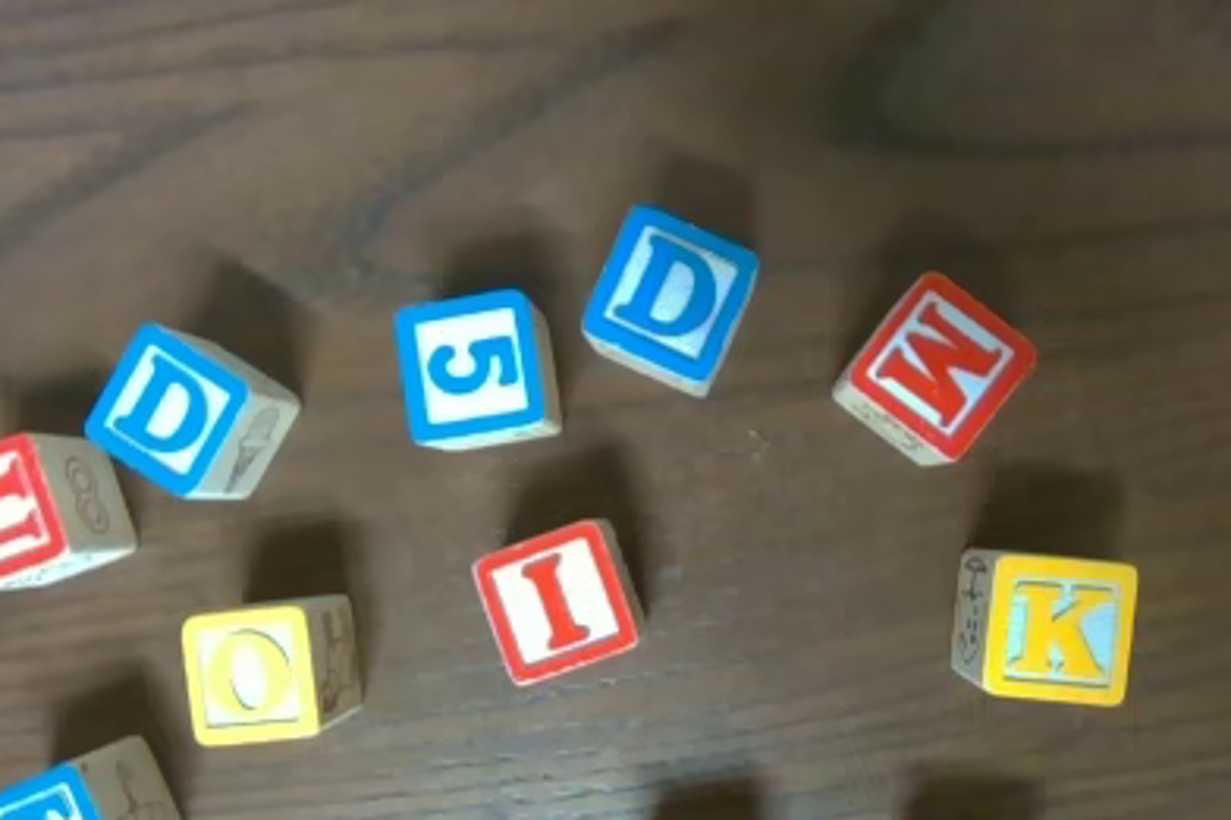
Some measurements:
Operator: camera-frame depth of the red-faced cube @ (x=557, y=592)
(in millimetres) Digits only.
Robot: 224
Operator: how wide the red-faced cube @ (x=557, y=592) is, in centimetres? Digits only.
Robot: 3.2
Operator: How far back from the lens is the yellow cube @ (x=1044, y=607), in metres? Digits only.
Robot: 0.216
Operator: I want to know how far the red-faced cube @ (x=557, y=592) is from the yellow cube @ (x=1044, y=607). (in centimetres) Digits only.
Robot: 10.4
